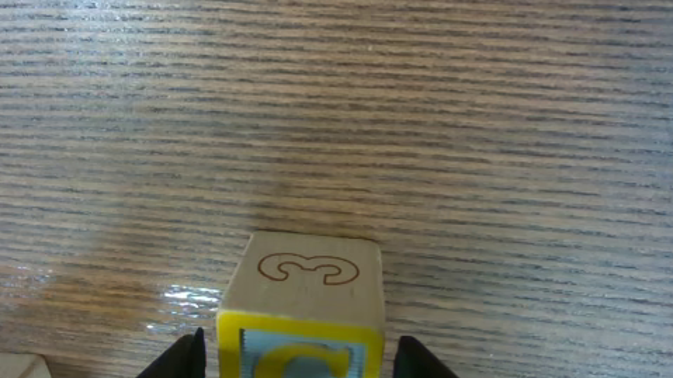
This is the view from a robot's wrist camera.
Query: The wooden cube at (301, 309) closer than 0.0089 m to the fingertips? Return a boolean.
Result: false
